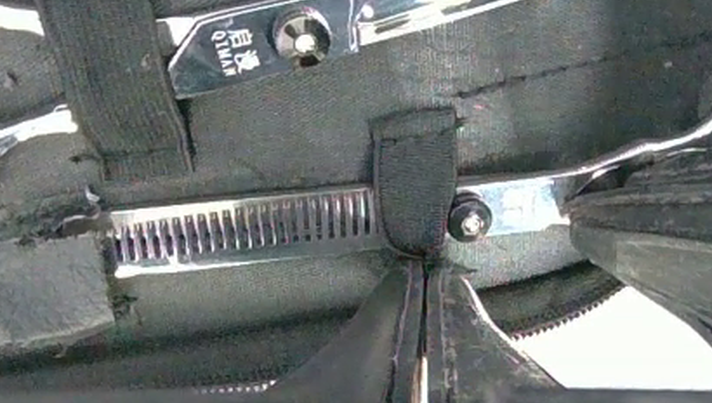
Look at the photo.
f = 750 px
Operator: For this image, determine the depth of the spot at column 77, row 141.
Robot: 0.128 m
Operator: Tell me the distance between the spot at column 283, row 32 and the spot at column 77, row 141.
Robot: 0.038 m
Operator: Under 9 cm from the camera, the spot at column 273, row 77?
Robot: No
